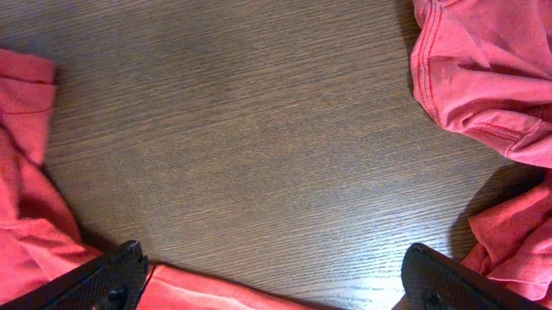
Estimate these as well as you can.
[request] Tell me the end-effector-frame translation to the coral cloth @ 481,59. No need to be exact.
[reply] 145 mm to the right, 51 mm up and 133 mm forward in the gripper frame.
